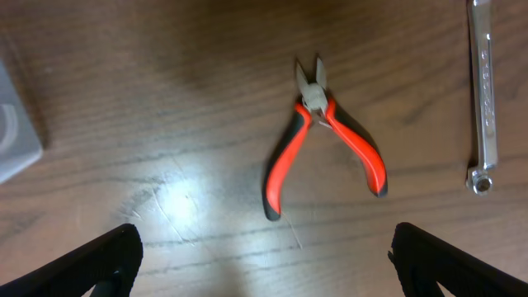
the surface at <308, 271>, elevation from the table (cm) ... 0.0
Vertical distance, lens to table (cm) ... 17.1
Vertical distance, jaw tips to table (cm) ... 9.2
